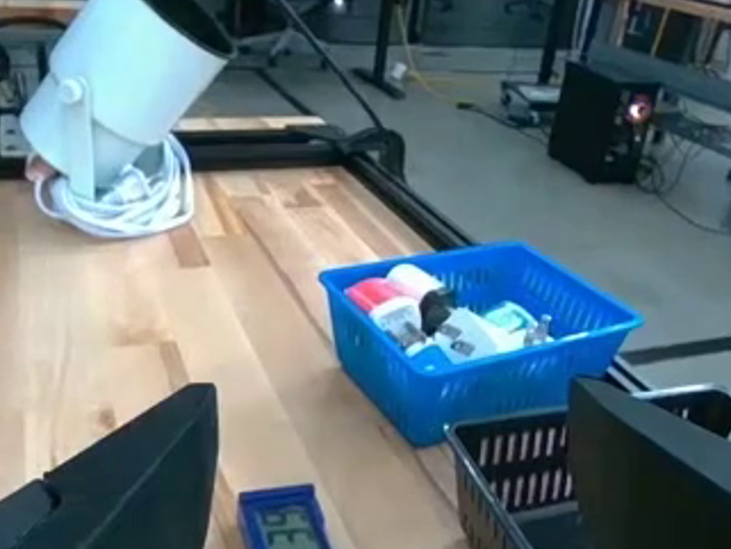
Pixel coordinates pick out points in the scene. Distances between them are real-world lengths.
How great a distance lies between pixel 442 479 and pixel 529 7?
4.58 metres

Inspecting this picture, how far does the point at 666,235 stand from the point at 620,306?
9.317ft

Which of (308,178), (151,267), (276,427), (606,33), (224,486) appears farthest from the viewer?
(606,33)

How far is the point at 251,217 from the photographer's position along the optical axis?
25.68 inches

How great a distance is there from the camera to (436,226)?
63.9 centimetres

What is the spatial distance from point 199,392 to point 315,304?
0.42 meters

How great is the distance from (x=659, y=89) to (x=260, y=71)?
2.35 meters

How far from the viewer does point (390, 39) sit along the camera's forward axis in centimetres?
467.5

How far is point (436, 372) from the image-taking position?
35.7 centimetres

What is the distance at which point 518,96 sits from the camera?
14.427 ft

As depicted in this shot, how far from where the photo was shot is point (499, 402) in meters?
0.39

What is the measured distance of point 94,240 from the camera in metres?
0.58

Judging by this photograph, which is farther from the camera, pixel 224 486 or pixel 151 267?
pixel 151 267

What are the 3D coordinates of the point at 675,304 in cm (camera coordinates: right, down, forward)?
(102.4, 10.0, 248.8)

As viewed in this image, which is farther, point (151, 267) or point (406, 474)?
point (151, 267)

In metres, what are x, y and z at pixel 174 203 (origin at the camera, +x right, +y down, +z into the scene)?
(-0.162, -0.059, 0.626)

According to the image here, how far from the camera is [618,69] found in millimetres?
3526

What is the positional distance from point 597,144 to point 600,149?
0.089ft

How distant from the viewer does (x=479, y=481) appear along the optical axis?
293mm

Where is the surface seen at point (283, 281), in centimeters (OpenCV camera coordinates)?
(-6.1, 0.5, 54.8)

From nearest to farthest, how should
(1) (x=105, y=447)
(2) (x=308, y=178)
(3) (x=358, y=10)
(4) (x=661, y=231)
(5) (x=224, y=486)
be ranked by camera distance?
(1) (x=105, y=447), (5) (x=224, y=486), (2) (x=308, y=178), (4) (x=661, y=231), (3) (x=358, y=10)

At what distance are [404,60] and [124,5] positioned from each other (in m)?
4.39

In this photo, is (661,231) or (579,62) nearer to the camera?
(661,231)
